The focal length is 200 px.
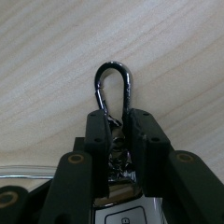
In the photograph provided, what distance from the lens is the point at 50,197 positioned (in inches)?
2.10

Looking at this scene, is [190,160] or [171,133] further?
[171,133]

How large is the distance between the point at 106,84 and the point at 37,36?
0.05 m

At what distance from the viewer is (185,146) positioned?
111 millimetres

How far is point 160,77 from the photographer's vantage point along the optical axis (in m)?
0.11

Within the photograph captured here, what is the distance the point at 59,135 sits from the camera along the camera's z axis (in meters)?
0.12

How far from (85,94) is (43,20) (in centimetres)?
5.0

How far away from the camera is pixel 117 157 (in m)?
0.09

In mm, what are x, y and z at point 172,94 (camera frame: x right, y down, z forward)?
(32, -9, 111)

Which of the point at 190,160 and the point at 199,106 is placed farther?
the point at 199,106

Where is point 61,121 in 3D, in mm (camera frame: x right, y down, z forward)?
(-30, 6, 116)

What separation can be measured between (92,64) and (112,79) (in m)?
0.01

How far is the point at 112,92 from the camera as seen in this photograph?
11.6 centimetres

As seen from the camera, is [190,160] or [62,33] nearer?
[190,160]

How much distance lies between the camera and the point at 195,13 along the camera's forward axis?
0.359 ft

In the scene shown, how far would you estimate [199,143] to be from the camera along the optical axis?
0.11m

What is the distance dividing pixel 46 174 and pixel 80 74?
0.06 metres
